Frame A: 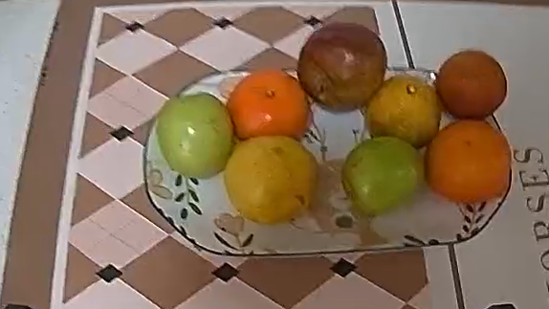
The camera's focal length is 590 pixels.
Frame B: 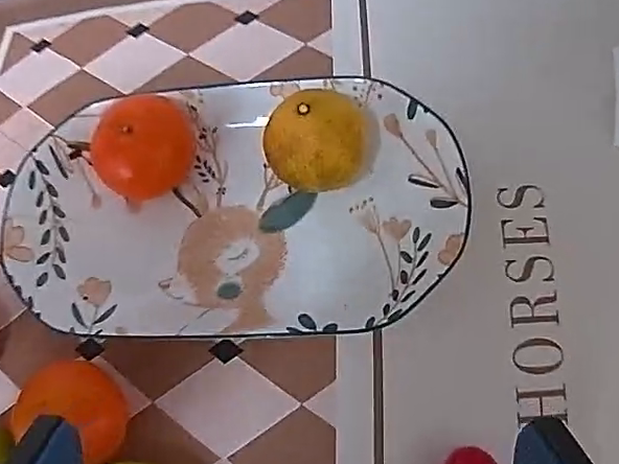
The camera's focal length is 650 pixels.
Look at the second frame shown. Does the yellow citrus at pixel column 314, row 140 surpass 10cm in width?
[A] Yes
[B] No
[B] No
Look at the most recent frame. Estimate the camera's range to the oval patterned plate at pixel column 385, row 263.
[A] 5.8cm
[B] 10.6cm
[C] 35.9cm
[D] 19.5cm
[C] 35.9cm
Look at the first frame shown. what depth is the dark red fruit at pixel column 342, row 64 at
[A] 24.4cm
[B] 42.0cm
[B] 42.0cm
